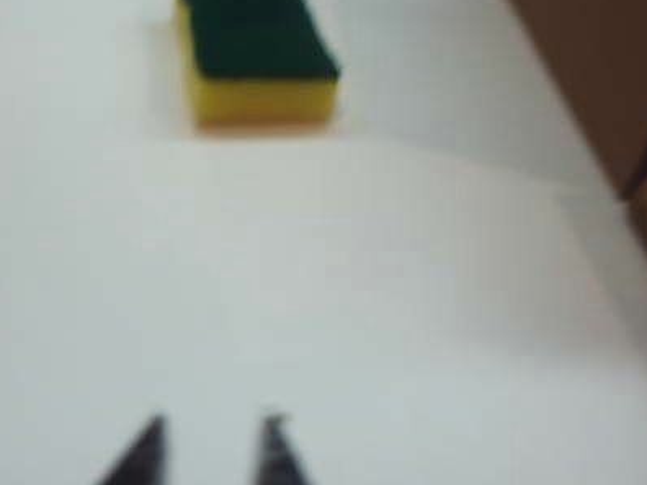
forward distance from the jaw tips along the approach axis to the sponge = 26 centimetres
